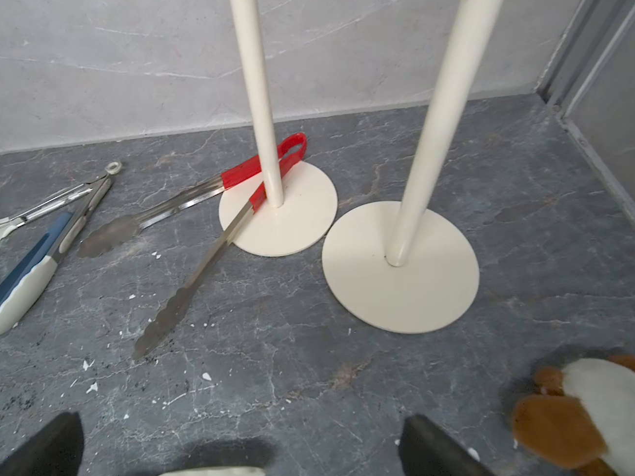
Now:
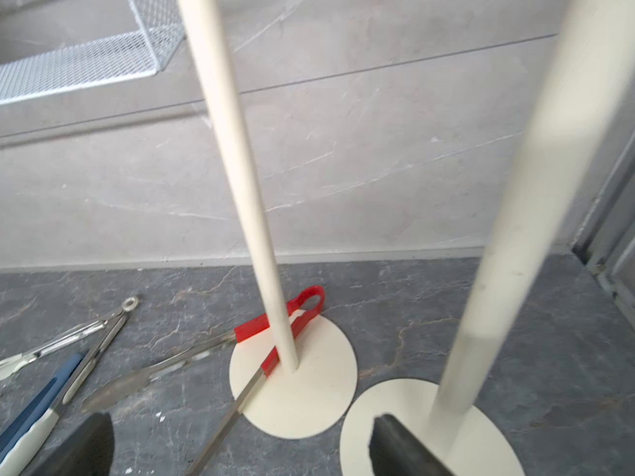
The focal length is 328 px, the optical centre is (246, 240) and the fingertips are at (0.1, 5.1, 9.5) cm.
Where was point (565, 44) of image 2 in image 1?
out of view
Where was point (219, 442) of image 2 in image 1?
[213, 264]
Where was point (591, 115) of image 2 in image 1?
out of view
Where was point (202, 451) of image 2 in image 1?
[198, 271]
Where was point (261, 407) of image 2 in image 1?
[250, 237]
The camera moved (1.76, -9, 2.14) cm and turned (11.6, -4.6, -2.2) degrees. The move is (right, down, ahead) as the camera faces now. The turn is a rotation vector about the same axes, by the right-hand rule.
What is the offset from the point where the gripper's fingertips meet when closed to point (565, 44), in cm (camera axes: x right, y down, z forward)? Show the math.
In image 1: out of view, so can't triangulate
Depth: about 9.2 cm
Right of the camera: about 9.0 cm
Down from the camera: about -5.2 cm
From the fingertips = (right, down, depth) - fingertips = (9.0, -5.2, 9.2) - (0.1, 5.1, 9.5) = (8.9, -10.3, -0.3) cm
Between the fingers? no
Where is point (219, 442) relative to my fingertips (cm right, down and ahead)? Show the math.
In image 1: (213, 264)
Lens distortion: small, but non-square pixels can throw off triangulation
Depth: about 32.0 cm
Right of the camera: about -2.6 cm
Down from the camera: about 18.4 cm
From the fingertips = (right, down, depth) - fingertips = (-2.6, 18.4, 32.0) - (0.1, 5.1, 9.5) = (-2.7, 13.3, 22.5) cm
Between the fingers? no
